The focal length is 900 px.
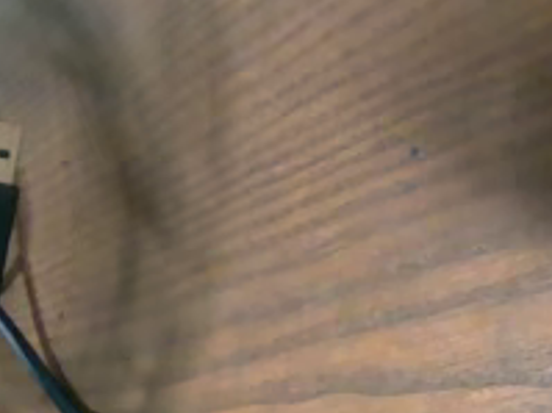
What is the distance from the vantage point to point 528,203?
155mm

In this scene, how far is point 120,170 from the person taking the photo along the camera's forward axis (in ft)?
0.789

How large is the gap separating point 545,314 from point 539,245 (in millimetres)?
12

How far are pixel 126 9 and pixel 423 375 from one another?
12.8 centimetres

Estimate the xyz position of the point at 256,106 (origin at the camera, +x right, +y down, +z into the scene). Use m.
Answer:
(-0.004, -0.022, 0.204)

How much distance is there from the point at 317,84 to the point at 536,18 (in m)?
0.052

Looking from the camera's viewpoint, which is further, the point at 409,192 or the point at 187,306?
the point at 187,306

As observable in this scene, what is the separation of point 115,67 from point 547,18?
12.6 centimetres

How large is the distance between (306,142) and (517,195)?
52mm

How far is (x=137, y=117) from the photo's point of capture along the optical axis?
23.5 centimetres

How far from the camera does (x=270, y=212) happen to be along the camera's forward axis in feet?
0.657

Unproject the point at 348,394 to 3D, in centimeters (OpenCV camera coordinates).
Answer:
(1.5, 3.9, 18.4)

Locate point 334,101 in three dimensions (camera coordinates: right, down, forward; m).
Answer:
(0.012, -0.022, 0.187)

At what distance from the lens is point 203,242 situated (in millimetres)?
216

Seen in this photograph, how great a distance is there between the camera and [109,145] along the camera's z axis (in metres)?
0.244

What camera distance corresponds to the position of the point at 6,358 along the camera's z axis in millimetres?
280

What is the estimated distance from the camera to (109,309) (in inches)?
9.56

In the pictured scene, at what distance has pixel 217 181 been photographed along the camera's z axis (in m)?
0.213

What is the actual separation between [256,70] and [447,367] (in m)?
0.080
